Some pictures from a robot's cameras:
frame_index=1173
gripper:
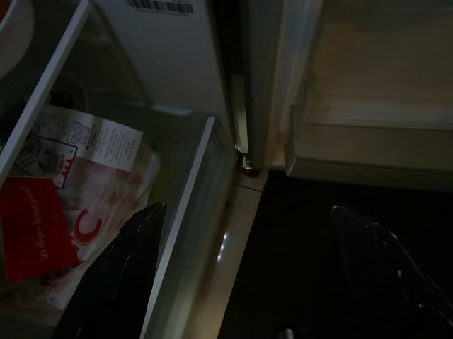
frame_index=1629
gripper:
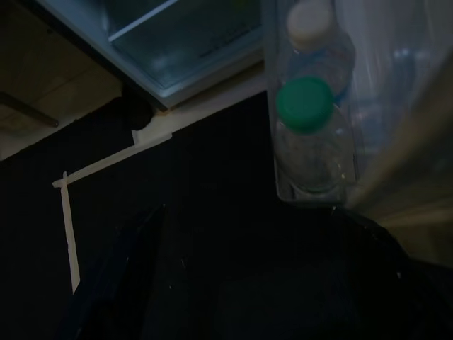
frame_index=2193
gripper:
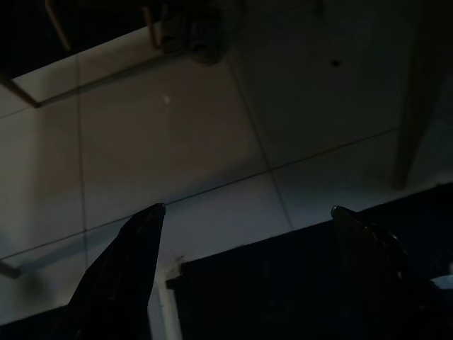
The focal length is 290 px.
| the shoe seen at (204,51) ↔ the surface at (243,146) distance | 38.5 centimetres |
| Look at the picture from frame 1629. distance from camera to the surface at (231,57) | 67.8 centimetres |
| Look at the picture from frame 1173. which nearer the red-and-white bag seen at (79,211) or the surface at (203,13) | The surface at (203,13) |
